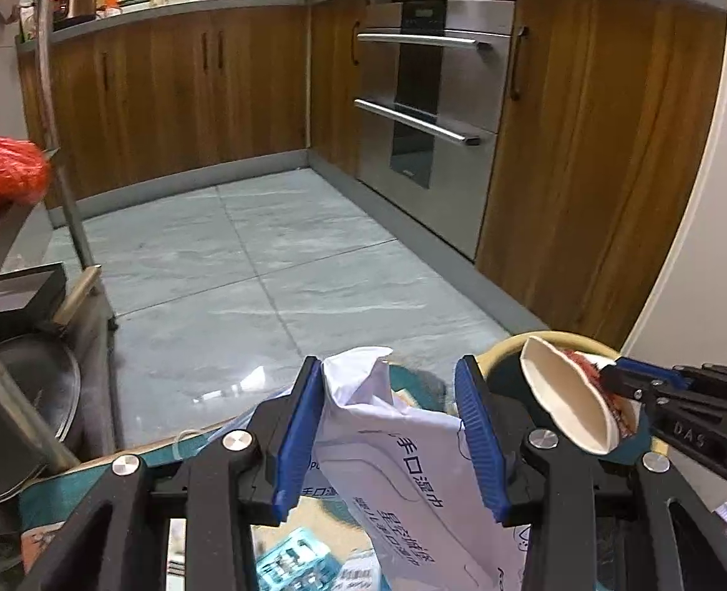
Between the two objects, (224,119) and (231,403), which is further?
(224,119)

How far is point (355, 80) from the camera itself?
1.115 meters

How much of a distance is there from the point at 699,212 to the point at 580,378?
1.001ft

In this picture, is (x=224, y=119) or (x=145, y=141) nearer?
(x=145, y=141)

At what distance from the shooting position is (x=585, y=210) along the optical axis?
0.572 metres

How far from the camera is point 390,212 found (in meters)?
1.178

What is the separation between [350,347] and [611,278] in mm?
539

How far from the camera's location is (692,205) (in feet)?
1.049

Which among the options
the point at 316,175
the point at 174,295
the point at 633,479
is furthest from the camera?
the point at 316,175

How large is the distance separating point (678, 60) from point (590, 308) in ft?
1.514

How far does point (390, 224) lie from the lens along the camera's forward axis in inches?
46.88

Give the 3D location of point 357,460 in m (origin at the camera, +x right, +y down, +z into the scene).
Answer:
(-0.003, 0.057, 0.125)

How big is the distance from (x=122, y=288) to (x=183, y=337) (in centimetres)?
32.0

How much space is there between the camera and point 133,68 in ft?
3.483

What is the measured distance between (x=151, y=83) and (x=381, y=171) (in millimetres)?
964

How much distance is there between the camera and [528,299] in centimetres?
75.8

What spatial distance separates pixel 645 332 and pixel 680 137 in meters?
0.287

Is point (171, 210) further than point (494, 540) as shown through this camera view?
Yes

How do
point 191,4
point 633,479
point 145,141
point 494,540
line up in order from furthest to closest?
1. point 145,141
2. point 191,4
3. point 494,540
4. point 633,479

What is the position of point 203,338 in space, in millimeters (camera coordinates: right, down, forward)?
(-364, 101, 819)

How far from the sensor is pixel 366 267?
106.8 cm

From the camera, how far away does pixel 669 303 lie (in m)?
0.379

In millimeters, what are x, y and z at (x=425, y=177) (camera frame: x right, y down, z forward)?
(160, -304, 954)
